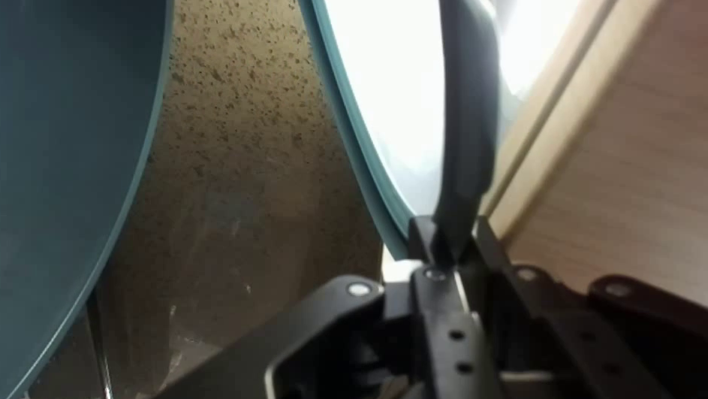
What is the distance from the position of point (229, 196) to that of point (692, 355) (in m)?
0.526

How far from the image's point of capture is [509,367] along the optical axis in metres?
0.131

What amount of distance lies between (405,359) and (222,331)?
71.8 cm

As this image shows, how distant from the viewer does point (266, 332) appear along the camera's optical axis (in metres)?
0.106

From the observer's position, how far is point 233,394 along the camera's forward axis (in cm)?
9.0

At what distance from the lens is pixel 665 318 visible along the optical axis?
11.1 centimetres

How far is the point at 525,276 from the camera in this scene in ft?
0.424

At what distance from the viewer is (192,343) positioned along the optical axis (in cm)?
81.2

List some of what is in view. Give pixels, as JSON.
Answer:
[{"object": "blurred dark strip", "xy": [465, 93]}]

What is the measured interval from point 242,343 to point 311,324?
14 mm

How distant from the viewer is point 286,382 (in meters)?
0.098

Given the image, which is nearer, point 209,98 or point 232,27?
point 232,27

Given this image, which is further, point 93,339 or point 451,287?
point 93,339

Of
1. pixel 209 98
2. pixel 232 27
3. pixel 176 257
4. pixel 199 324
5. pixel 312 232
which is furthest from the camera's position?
pixel 199 324

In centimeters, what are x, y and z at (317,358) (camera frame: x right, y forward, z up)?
(-0.7, 10.8, -3.1)

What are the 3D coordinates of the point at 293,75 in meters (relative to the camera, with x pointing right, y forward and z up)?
(-0.052, 0.478, 0.108)

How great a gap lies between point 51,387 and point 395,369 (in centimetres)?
72.6

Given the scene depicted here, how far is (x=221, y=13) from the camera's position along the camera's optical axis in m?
0.445
